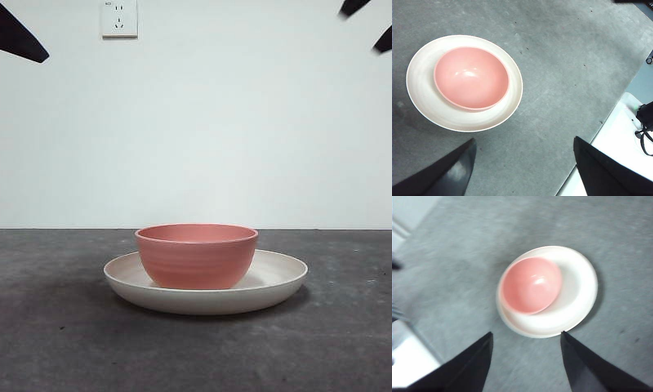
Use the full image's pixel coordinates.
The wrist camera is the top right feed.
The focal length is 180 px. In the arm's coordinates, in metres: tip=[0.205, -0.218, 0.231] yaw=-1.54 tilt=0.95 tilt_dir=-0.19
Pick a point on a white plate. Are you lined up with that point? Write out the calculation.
White plate: at (421, 98)
Spot straight below the gripper: (487, 185)
Gap right in the image ≈ -0.117 m
Gap up in the image ≈ 0.109 m
Image right, in the arm's axes = (cos(yaw), sin(yaw)) = (cos(-1.54), sin(-1.54)) = (0.031, -1.000)
Image up, in the arm's axes = (-sin(yaw), cos(yaw)) = (1.000, 0.031)
Move = gap right × image right + gap up × image up = -0.117 × (0.031, -1.000) + 0.109 × (1.000, 0.031) = (0.105, 0.120) m
New position = tip + move = (0.205, -0.218) + (0.105, 0.120) = (0.310, -0.098) m
Distance to move = √(0.105² + 0.120²) = 0.159 m
Lined up (within 0.02 m)? 0.159 ≥ 0.02, so no
